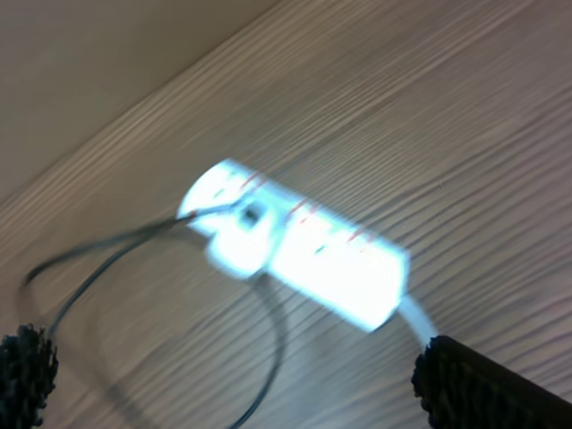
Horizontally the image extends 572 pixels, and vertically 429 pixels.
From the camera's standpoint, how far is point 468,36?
0.373 meters

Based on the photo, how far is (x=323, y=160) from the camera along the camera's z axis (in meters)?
0.371

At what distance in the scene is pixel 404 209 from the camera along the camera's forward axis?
347 millimetres

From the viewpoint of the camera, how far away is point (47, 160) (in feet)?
1.409

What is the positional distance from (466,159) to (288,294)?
7.58 inches

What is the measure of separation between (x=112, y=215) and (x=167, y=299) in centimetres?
11.5

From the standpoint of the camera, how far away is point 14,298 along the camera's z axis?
0.403 metres

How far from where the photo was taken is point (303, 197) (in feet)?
1.204

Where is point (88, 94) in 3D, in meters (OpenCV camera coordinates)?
(-0.210, -0.128, 0.390)

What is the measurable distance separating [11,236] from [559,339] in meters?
0.542

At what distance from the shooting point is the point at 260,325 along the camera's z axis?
34.6 centimetres

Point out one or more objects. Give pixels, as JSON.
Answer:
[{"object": "cable", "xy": [278, 352]}]

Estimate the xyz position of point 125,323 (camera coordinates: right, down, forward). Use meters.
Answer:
(-0.160, 0.109, 0.371)

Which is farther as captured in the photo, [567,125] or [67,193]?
[67,193]

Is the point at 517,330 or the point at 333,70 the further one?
the point at 333,70

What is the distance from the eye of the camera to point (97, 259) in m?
0.394

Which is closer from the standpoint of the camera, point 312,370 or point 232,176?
point 312,370

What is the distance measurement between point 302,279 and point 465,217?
0.474 ft
